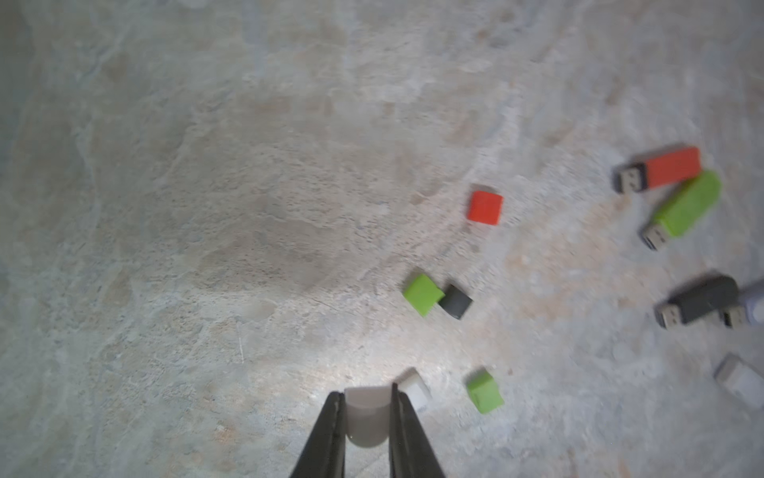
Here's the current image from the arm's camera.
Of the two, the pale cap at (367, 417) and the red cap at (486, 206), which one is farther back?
Probably the red cap.
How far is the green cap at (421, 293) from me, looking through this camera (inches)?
The camera is 6.0in from the green cap at (421, 293).
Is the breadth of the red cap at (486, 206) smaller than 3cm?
yes
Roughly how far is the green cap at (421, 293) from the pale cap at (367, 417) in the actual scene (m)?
My estimate is 0.082m.
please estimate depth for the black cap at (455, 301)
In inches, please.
The camera is 6.1in from the black cap at (455, 301).
